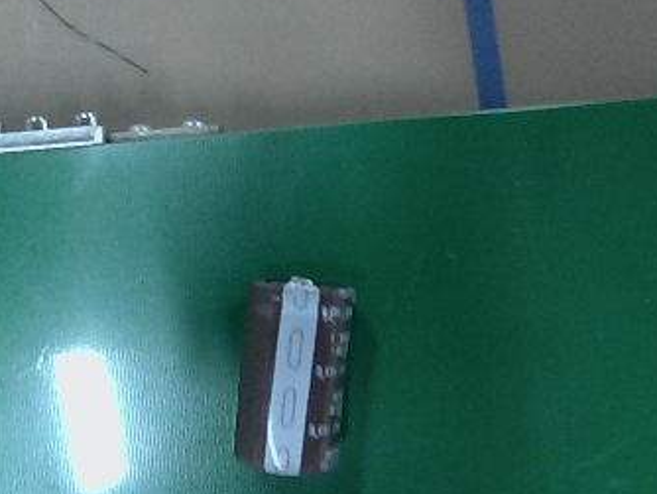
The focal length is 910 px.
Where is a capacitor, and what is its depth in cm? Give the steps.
Position in the image: (290, 414)
Edge pixels: (283, 475), (304, 277)
Size in pixels = sqrt((304 - 283)**2 + (475 - 277)**2) = 199 px
Real size ~ 5.6 cm
Depth = focal length * real size / size in pixels = 910 * 5.6 / 199 = 25.6 cm
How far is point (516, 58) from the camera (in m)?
0.329
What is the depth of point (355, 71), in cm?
33.1
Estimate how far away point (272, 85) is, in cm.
33.3
